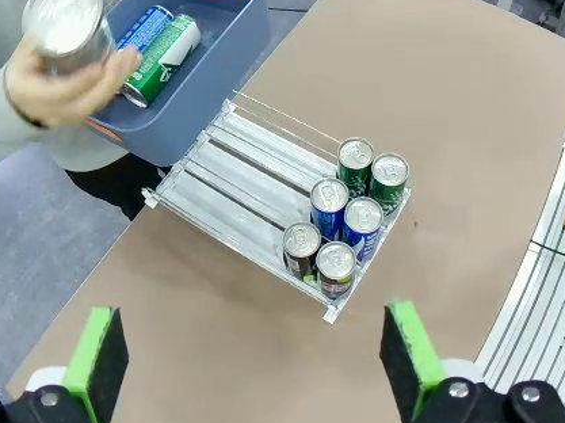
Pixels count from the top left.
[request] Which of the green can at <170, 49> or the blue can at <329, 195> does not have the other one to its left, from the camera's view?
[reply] The green can
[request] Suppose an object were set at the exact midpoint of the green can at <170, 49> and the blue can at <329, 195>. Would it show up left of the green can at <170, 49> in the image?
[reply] No
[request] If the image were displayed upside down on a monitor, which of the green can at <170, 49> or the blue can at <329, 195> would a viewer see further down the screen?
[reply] The green can
